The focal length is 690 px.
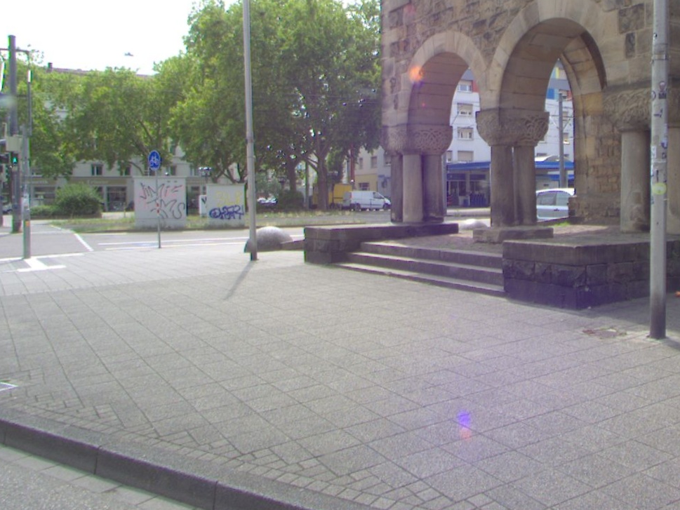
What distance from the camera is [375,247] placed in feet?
39.9

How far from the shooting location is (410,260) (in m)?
10.5

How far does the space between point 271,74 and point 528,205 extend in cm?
5129

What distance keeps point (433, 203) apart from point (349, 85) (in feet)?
173

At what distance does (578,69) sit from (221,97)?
157ft

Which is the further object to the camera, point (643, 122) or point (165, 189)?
point (165, 189)

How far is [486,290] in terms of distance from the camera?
8415mm

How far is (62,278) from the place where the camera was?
12.6 meters

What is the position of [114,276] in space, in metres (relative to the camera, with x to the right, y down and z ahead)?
(-3.83, 0.33, 12.58)

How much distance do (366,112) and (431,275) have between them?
4973 cm

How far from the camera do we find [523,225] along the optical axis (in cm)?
1108

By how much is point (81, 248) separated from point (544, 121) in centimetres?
1644

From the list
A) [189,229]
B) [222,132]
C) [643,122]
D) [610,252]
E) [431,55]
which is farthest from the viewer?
[222,132]

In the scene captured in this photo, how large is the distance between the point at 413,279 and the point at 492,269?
4.39ft

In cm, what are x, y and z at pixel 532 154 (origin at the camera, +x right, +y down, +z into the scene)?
(318, -159, 1101)

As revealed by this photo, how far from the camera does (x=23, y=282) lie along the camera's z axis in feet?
40.3

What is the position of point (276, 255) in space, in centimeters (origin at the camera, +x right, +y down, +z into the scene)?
(-132, 0, 1522)

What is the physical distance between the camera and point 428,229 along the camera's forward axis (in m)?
13.2

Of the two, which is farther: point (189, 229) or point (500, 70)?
point (189, 229)

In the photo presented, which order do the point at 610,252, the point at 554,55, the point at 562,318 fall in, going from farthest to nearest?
the point at 554,55 > the point at 610,252 > the point at 562,318

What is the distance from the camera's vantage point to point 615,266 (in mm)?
7243

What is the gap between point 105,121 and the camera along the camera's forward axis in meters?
80.1

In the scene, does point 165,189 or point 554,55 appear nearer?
point 554,55
